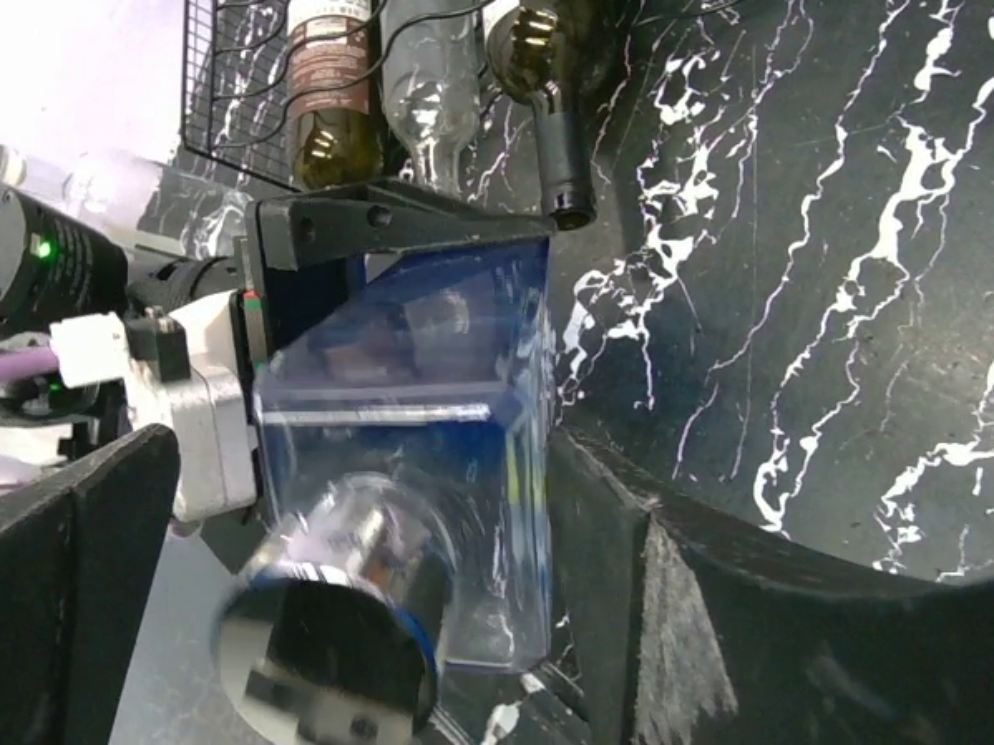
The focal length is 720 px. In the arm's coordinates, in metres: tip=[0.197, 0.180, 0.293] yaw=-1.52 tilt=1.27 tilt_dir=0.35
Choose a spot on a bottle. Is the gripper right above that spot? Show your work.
Bottle: at (546, 19)
Going straight down, the gripper lands at: (356, 439)
Error right in the picture ≈ -0.055 m (measured in the arm's xy plane; from this camera angle, the point appears right of the landing spot)
Error up in the picture ≈ 0.260 m
Picture right, in the arm's axes = (cos(yaw), sin(yaw)) = (cos(-1.52), sin(-1.52)) = (0.051, -0.999)
Picture up, in the arm's axes = (-sin(yaw), cos(yaw)) = (0.999, 0.051)
Move = error right × picture right + error up × picture up = -0.055 × (0.051, -0.999) + 0.260 × (0.999, 0.051) = (0.257, 0.068) m
New position = tip + move = (0.197, 0.180) + (0.257, 0.068) = (0.454, 0.248) m
Distance to move = √(0.257² + 0.068²) = 0.266 m
Lined up (within 0.02 m)? 0.266 ≥ 0.02, so no
